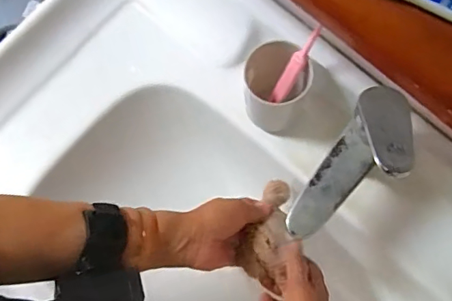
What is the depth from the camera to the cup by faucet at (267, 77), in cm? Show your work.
Opposite edges: (277, 40), (277, 133)
Physical size parallel to the image plane ≈ 10.5 cm
Apparent size = 133 − 40 = 93 px
Focal length ≈ 490 px
Depth = focal length × physical size ÷ apparent size = 490 × 10.5 ÷ 93 = 55.3 cm
